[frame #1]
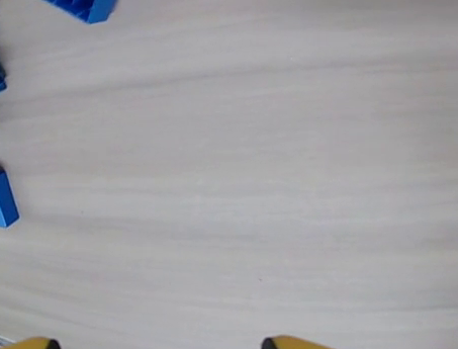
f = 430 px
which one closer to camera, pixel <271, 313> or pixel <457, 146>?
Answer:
pixel <457, 146>
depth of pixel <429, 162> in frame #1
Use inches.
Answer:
7.5 inches
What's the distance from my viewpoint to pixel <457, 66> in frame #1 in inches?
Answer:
6.7 inches
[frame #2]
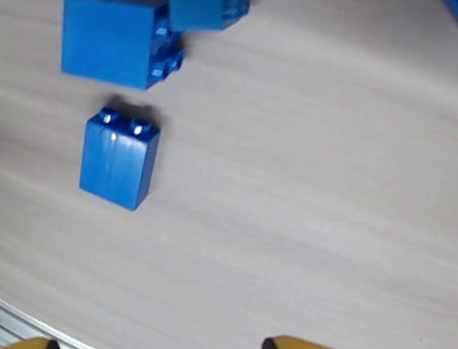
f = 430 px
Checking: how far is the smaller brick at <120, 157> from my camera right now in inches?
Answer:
7.3 inches
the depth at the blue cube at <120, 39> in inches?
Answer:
5.7 inches
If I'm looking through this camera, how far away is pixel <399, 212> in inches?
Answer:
7.2 inches
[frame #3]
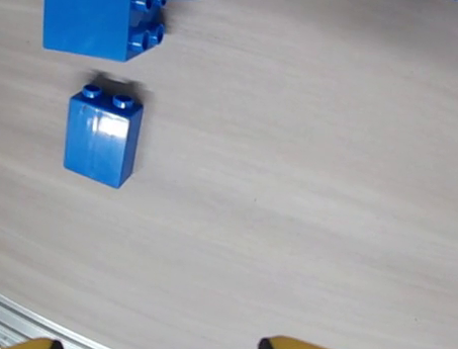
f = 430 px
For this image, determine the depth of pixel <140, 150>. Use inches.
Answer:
7.9 inches
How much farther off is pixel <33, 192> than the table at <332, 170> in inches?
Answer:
1.8 inches
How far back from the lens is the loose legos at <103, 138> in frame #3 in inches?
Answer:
7.3 inches
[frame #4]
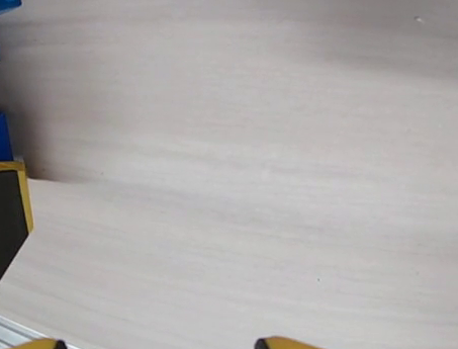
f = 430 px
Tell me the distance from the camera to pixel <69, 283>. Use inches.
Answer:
10.1 inches
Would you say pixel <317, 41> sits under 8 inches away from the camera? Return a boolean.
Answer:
true
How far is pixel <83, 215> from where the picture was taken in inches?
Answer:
8.8 inches
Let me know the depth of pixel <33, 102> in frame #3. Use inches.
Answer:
8.0 inches
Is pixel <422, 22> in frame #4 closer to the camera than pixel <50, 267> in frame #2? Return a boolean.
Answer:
true
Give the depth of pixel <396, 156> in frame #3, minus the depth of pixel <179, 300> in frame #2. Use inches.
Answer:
-2.5 inches
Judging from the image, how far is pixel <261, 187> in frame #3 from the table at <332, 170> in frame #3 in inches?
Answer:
1.3 inches
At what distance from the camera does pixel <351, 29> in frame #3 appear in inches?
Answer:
6.2 inches
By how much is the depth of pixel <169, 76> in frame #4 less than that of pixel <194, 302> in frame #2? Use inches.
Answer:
2.4 inches
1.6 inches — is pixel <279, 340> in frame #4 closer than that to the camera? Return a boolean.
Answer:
false
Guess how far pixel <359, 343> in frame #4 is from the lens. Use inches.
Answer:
8.4 inches
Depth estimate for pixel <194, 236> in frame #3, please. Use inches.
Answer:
8.5 inches
